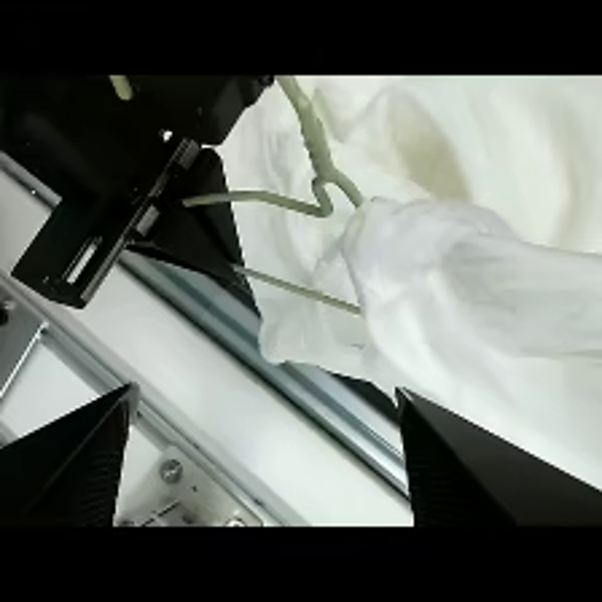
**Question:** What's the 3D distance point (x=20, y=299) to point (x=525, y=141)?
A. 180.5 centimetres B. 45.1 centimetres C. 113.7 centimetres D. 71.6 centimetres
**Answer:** B

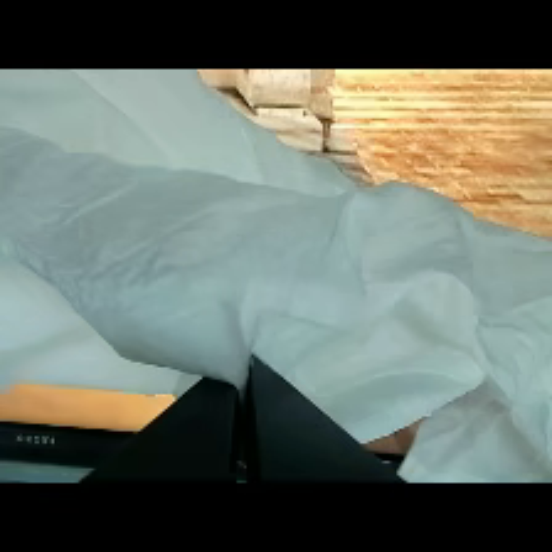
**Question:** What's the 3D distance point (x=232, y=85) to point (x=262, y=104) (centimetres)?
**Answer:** 2.1 centimetres

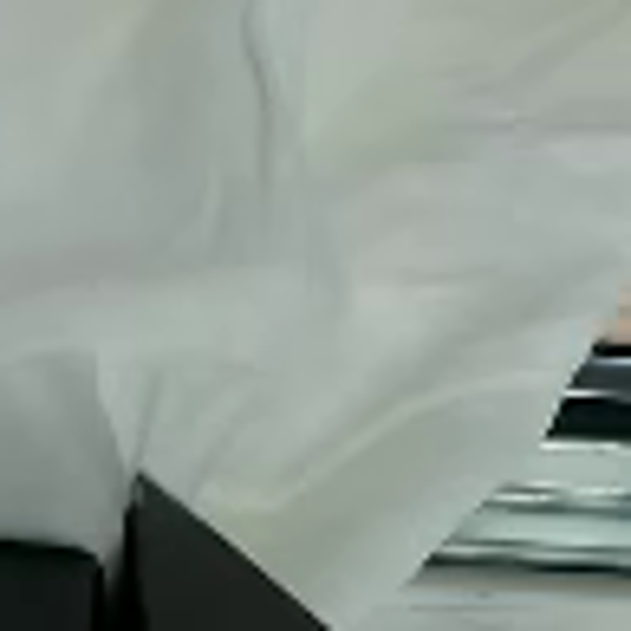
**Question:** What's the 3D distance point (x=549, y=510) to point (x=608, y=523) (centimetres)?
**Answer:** 1.7 centimetres

